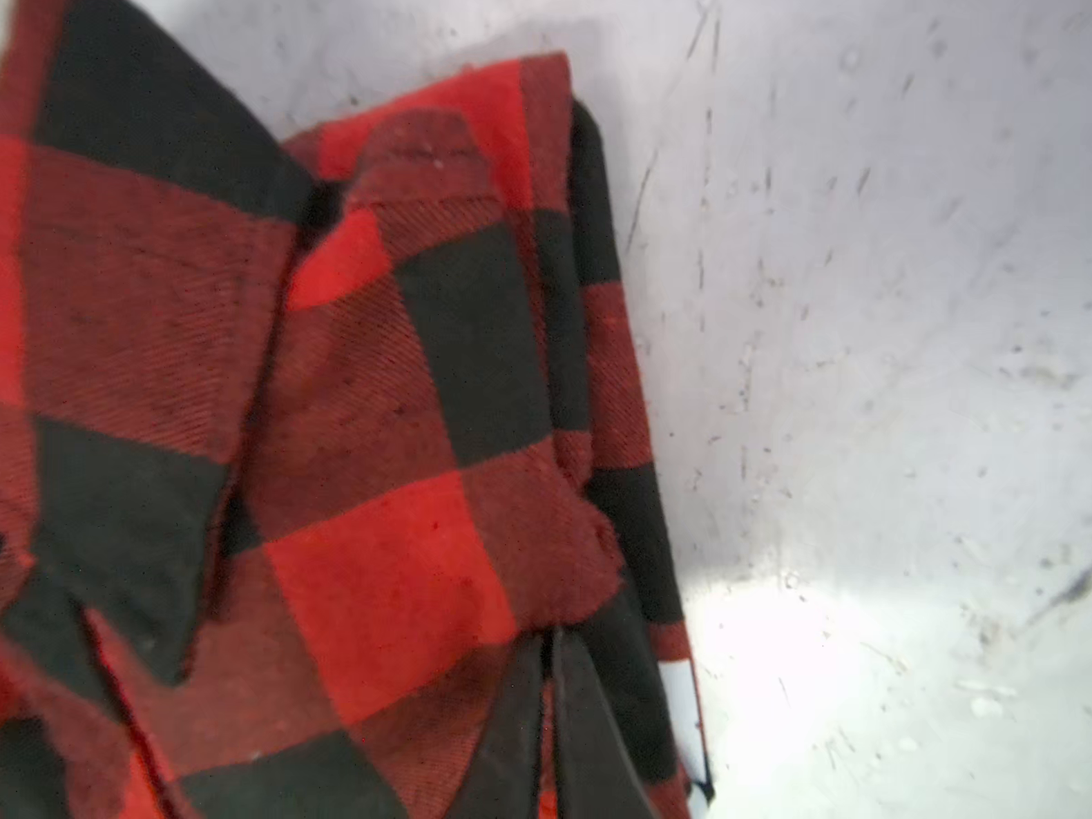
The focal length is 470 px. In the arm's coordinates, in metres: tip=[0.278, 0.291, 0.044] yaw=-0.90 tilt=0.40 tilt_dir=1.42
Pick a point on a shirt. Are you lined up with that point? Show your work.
Shirt: pixel (280, 567)
Spot straight below the gripper: (569, 579)
Gap right in the image ~ -0.043 m
Gap up in the image ~ 0.023 m
Image right, in the arm's axes = (cos(yaw), sin(yaw)) = (cos(-0.90), sin(-0.90)) = (0.622, -0.783)
Image up, in the arm's axes = (-sin(yaw), cos(yaw)) = (0.783, 0.622)
Move = gap right * image right + gap up * image up = -0.043 * (0.622, -0.783) + 0.023 * (0.783, 0.622) = (-0.009, 0.048) m
New position = tip + move = (0.278, 0.291) + (-0.009, 0.048) = (0.269, 0.339) m
Length of the move = sqrt((-0.009)**2 + 0.048**2) = 0.049 m
Lined up (within 0.02 m)? 0.049 >= 0.02, so no
